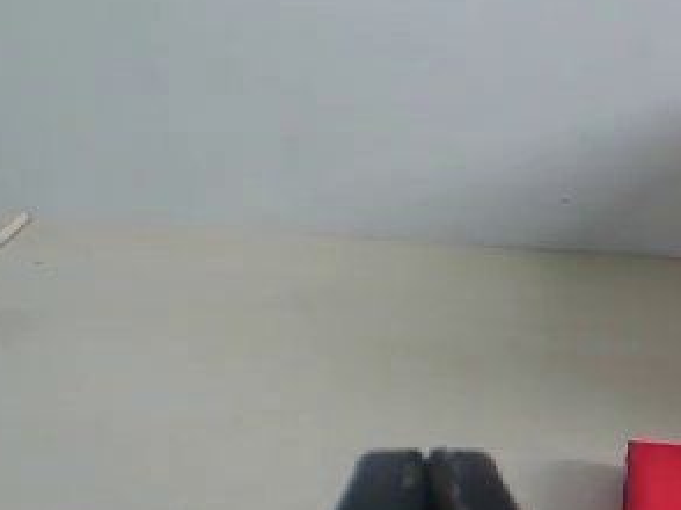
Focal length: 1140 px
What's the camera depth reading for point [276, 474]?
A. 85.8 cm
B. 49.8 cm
B
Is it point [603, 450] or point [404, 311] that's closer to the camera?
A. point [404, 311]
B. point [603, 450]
B
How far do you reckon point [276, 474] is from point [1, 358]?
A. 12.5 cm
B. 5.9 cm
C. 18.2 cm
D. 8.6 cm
C
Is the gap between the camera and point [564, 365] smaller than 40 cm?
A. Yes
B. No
B
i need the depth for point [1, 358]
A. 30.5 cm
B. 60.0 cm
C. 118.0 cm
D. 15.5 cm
B
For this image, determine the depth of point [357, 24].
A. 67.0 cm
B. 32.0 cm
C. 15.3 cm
A
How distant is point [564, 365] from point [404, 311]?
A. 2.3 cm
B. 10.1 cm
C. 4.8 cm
B
